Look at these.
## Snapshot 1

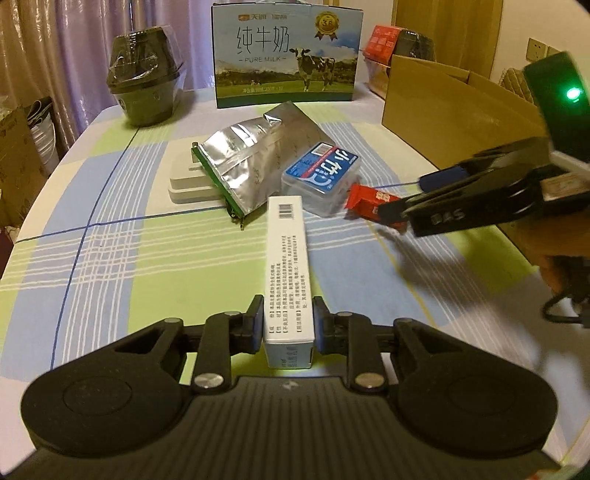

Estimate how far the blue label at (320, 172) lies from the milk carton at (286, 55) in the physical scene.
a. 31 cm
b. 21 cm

a. 31 cm

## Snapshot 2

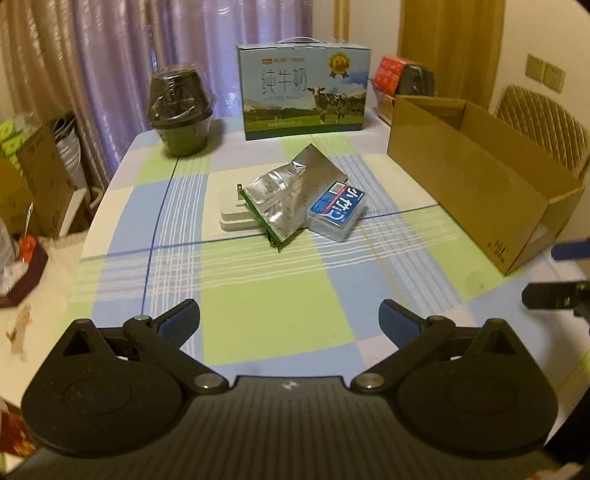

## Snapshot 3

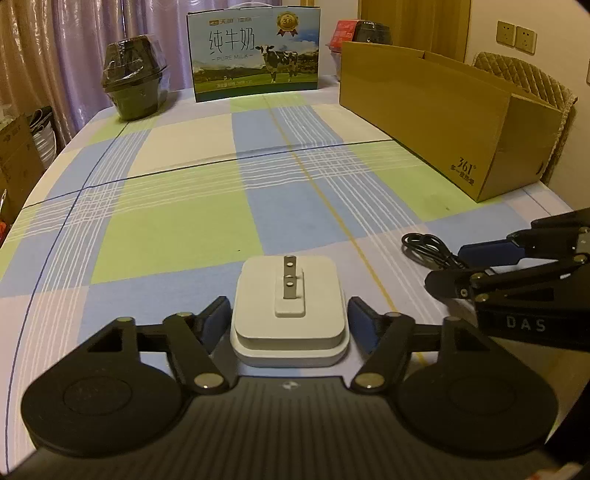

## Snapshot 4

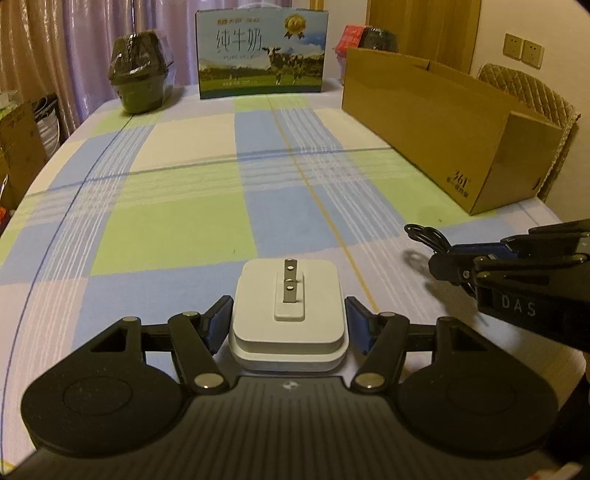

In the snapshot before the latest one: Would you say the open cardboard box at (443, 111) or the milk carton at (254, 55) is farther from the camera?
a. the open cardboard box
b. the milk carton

b. the milk carton

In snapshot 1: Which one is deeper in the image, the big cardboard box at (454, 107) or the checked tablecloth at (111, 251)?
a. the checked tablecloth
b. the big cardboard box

b. the big cardboard box

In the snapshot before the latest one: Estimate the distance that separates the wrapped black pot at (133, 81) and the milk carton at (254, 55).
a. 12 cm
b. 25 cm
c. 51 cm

b. 25 cm

